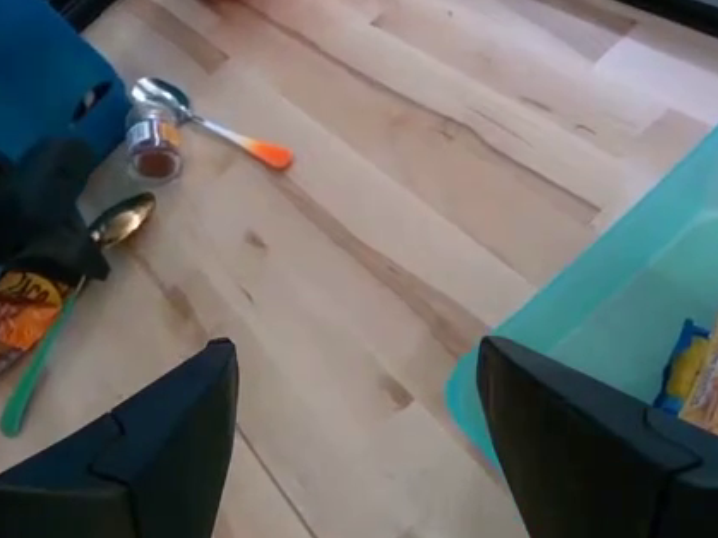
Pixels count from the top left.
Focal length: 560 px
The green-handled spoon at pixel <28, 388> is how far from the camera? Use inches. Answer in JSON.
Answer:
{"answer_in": 14.7}
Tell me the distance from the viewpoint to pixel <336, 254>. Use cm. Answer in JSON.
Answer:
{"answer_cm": 35.2}
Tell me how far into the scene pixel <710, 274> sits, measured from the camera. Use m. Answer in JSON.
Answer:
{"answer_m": 0.282}
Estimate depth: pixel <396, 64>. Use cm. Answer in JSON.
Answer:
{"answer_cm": 40.6}
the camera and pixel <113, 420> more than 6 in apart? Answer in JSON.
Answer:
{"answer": false}
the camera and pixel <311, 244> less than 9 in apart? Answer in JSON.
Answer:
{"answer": false}
